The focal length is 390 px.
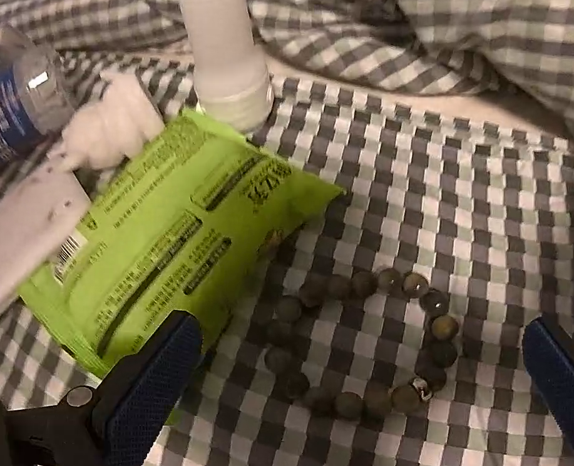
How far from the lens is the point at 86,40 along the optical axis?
0.889 ft

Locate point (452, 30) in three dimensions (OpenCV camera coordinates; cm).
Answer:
(8.7, -11.1, 17.6)

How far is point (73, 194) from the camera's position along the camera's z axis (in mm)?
185

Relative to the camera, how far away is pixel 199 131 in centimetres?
18.3

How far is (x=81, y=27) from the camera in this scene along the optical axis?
10.30 inches

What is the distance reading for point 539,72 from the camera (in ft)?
0.531

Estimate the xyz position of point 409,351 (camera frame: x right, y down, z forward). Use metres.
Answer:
(0.051, 0.052, 0.156)

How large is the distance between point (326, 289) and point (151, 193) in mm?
88

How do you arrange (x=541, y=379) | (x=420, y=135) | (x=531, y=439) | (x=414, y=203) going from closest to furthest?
(x=541, y=379) < (x=531, y=439) < (x=414, y=203) < (x=420, y=135)

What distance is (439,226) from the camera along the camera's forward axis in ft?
0.606

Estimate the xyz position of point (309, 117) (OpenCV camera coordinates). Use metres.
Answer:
(0.012, -0.069, 0.227)

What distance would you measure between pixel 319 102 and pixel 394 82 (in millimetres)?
51

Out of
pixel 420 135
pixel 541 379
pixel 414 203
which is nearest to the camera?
pixel 541 379

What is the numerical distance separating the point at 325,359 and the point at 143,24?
270mm

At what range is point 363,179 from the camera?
0.202 meters

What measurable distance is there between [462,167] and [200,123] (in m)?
0.148

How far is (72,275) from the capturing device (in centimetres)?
14.7

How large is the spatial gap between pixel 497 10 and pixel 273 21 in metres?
0.145

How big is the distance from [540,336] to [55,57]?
301 mm

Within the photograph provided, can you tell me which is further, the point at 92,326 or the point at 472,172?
the point at 472,172

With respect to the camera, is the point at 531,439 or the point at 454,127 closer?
the point at 531,439

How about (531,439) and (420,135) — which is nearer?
(531,439)

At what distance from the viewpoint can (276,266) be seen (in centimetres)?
18.1
